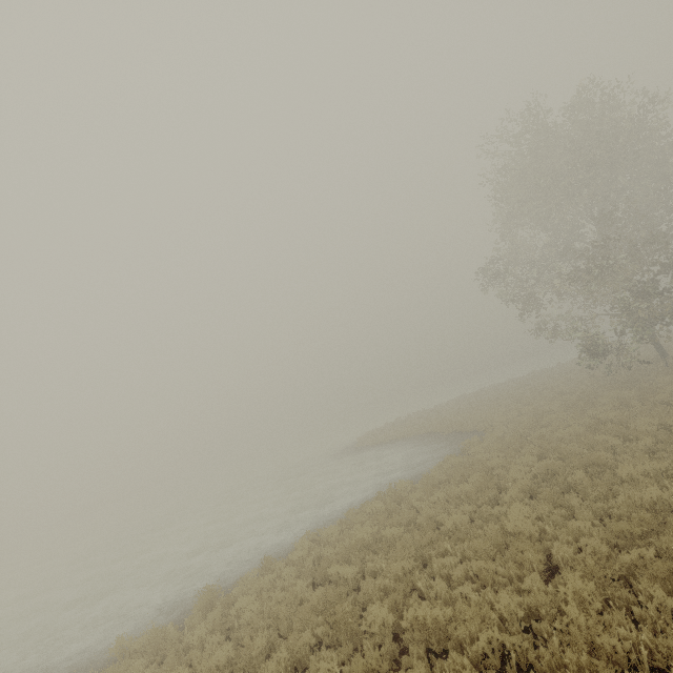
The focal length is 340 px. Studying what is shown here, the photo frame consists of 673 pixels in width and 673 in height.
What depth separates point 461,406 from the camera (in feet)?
99.9

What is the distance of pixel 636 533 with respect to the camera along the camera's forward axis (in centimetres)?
645

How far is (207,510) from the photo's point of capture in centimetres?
2530

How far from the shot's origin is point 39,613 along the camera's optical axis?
15109 millimetres

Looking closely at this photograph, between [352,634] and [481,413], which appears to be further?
[481,413]

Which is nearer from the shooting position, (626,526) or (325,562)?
(626,526)

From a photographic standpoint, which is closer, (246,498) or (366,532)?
(366,532)

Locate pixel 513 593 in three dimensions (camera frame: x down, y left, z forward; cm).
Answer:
(486, -335, 637)

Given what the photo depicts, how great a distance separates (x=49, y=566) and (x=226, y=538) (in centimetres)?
1819

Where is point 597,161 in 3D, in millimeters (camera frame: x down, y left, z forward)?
(-9439, -14087, 18141)

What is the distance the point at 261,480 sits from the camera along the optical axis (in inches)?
1211

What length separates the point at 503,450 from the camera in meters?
14.1

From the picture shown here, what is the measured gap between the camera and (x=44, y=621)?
13852 millimetres

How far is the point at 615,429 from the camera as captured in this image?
11766mm

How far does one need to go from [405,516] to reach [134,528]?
89.5 feet

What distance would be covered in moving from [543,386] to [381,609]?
2656 centimetres

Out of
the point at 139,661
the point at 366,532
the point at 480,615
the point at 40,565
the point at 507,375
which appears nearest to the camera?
the point at 480,615

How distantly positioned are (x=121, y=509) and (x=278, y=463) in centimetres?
2547

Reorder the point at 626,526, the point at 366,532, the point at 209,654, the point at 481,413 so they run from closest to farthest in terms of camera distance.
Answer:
the point at 626,526 → the point at 209,654 → the point at 366,532 → the point at 481,413
